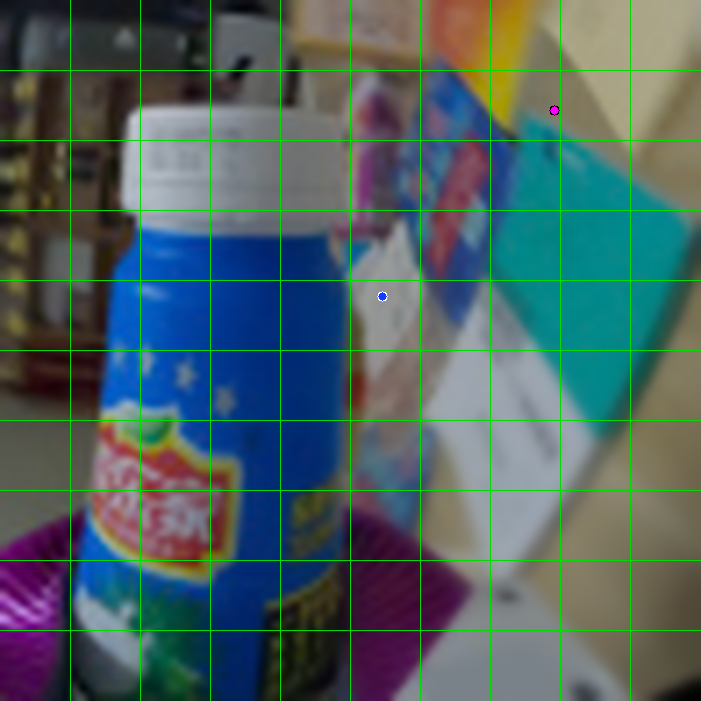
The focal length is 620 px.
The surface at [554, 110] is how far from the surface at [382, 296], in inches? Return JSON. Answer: {"answer_in": 13.6}
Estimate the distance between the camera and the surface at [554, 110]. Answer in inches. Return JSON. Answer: {"answer_in": 15.7}
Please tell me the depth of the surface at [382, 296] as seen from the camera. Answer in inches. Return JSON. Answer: {"answer_in": 28.0}
